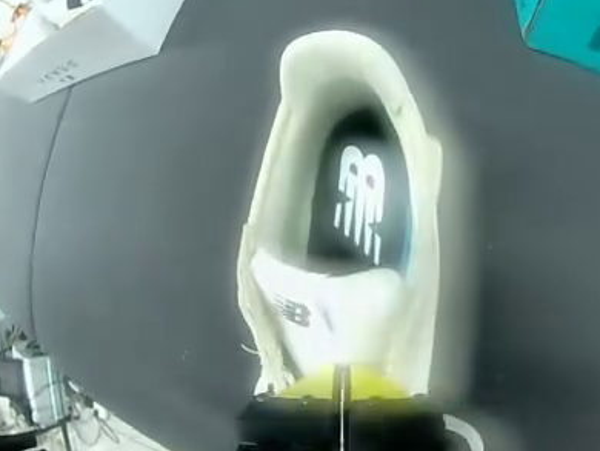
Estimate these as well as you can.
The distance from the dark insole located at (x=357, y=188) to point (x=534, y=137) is 14.2 cm.
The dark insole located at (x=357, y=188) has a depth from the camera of 15.1 cm.
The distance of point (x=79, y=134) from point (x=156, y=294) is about 24.7 cm.
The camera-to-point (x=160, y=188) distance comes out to 26.8 cm.
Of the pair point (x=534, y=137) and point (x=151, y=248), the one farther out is point (x=151, y=248).
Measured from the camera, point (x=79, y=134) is 33.2 cm away.
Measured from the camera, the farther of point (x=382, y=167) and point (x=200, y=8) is point (x=200, y=8).
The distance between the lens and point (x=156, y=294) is 25.7 cm.
